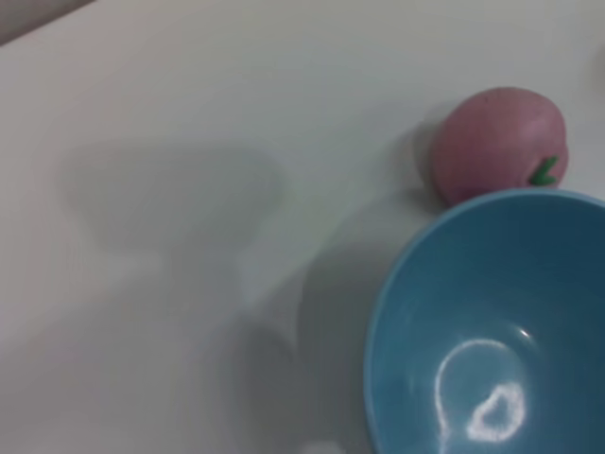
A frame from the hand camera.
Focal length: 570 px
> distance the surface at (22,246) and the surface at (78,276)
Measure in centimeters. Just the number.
3.0
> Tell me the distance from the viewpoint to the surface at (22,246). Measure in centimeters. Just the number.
26.7
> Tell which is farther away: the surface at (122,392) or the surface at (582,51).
surface at (582,51)
